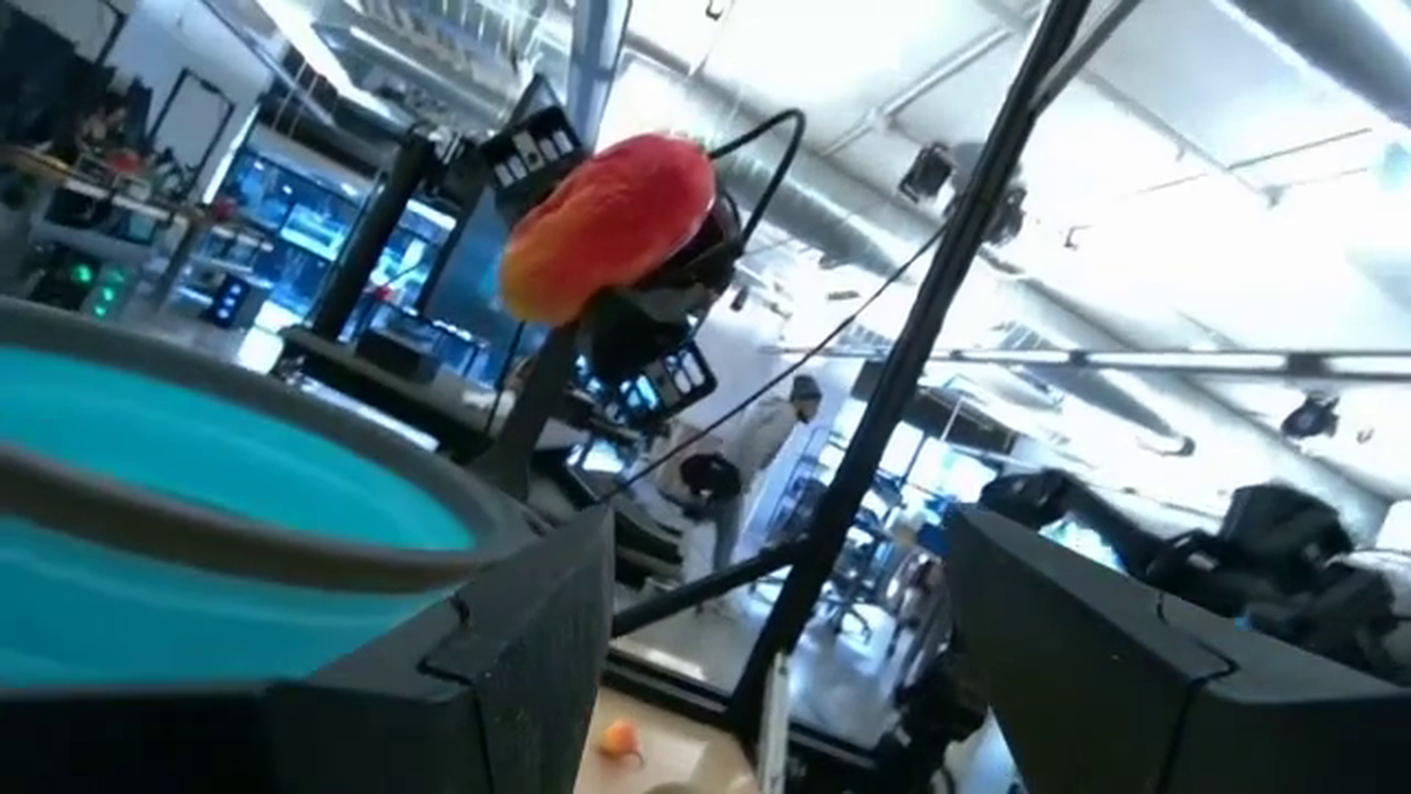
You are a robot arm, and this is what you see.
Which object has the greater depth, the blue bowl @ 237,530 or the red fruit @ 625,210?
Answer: The red fruit
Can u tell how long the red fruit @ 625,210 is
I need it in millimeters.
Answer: 109 millimeters
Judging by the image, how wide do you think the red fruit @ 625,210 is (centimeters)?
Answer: 5.1 centimeters
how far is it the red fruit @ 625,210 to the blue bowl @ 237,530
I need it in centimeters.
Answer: 18.6 centimeters
